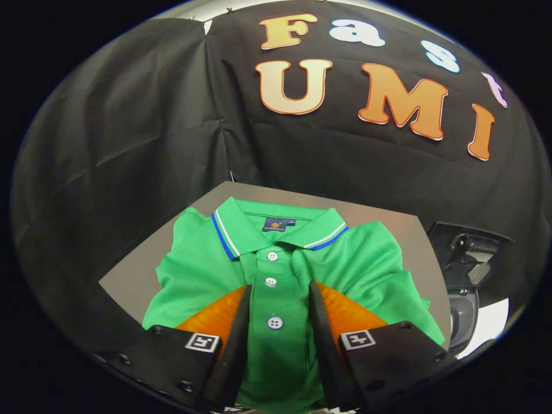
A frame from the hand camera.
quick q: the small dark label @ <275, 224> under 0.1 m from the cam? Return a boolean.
false
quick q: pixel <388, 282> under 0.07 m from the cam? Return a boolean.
false
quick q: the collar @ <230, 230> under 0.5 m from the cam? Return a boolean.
true
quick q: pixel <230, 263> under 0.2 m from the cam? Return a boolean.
true
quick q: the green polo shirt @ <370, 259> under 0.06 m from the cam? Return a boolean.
false
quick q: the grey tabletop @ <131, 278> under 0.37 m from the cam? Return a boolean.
true
